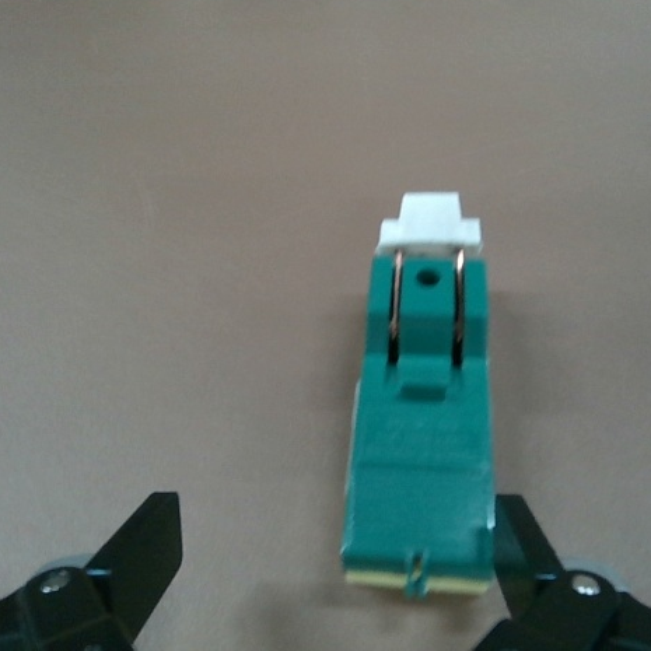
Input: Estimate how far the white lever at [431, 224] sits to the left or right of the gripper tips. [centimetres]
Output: 3.3 centimetres right
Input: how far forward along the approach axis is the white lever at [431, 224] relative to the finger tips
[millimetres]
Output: Roughly 49 millimetres
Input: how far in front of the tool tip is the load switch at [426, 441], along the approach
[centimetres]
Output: Roughly 0.5 centimetres
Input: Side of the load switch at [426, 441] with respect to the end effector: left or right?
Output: Right
